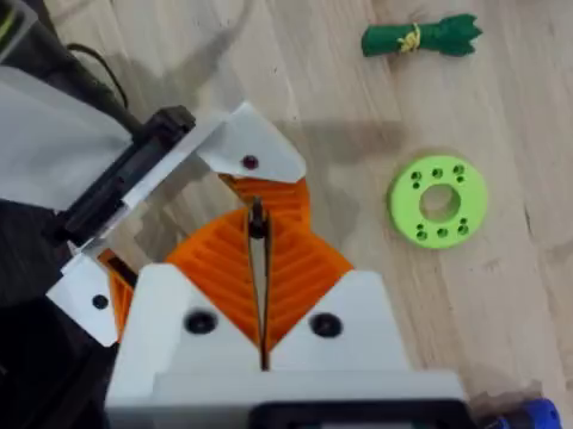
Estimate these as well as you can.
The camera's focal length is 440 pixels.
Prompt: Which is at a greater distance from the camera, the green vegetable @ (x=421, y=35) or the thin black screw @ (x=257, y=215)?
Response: The green vegetable, by depth.

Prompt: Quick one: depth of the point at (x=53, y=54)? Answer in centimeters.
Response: Its depth is about 23.2 centimeters.

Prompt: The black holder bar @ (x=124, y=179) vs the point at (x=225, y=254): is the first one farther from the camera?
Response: yep

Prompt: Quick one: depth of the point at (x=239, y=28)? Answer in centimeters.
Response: About 40.3 centimeters from the camera.

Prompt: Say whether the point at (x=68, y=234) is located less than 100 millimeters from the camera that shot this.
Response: nope

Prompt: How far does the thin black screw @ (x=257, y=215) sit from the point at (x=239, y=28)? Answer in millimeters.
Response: Estimated: 282 millimeters.

